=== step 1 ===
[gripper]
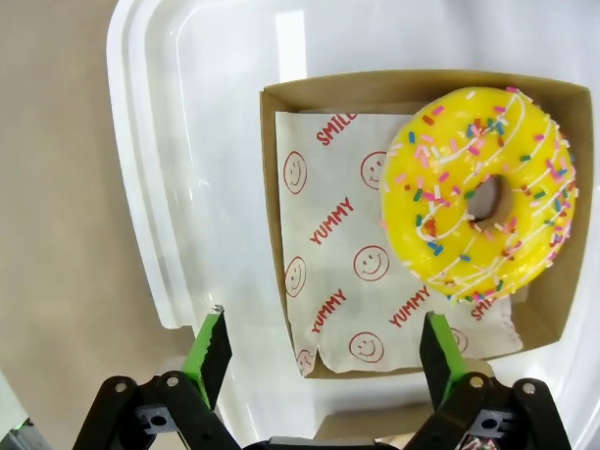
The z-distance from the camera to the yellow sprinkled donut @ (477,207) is 14.4 centimetres.
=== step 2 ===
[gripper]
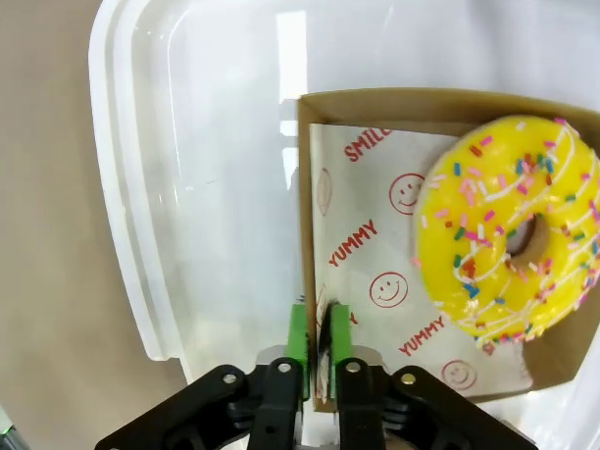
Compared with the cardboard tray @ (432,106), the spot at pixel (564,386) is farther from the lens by 5.4 centimetres.
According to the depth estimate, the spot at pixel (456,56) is 11.7 centimetres from the camera.
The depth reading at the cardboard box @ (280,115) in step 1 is 13.6 centimetres.
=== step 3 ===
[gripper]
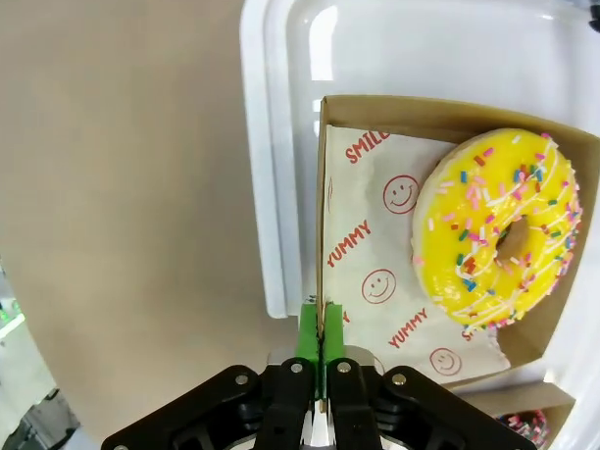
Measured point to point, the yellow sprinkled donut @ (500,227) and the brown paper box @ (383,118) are 6.3 centimetres apart.
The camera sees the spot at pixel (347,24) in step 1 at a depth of 13.3 centimetres.
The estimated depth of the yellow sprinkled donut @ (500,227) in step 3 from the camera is 12.2 centimetres.
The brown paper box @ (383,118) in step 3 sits 13.4 centimetres from the camera.
